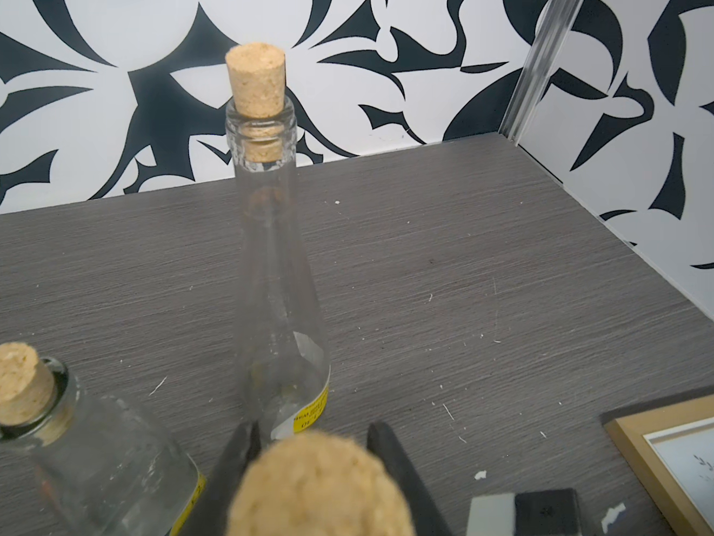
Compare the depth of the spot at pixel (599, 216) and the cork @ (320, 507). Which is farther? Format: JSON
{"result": "spot at pixel (599, 216)"}
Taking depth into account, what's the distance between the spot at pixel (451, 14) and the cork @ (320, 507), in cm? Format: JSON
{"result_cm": 69.7}
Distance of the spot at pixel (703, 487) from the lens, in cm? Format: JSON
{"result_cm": 38.9}
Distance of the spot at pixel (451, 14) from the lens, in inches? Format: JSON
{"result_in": 23.3}
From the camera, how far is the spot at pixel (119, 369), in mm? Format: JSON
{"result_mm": 381}
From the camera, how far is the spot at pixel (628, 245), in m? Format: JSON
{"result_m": 0.669}
